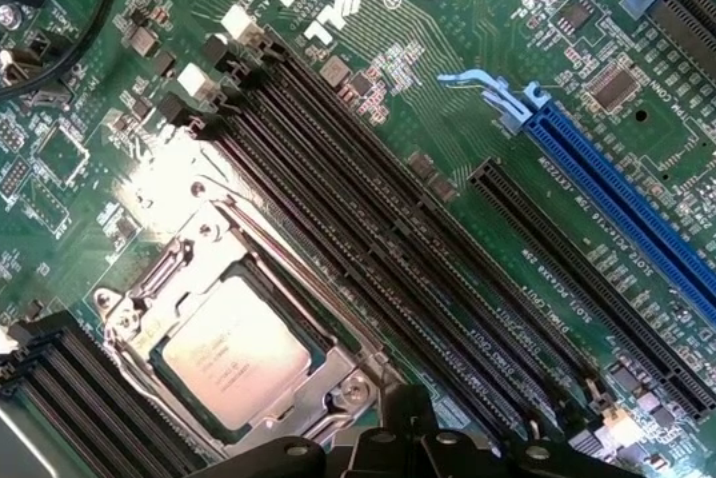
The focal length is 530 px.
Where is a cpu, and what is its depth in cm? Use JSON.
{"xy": [228, 343], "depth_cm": 17.0}
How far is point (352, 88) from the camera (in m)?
0.154
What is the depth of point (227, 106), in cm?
15.5
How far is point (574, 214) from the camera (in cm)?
14.6
